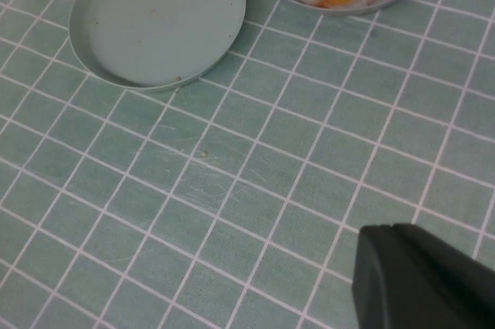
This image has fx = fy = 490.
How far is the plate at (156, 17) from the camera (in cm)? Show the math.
True span ≈ 18.3 cm
Edge pixels: (70, 16), (243, 16)
Apparent span = 243 - 70 = 173 px
Distance = focal length * true span / apparent span = 490 * 18.3 / 173 = 51.8 cm
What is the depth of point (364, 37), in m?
0.472
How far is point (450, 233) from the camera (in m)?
0.384
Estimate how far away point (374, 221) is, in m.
0.398
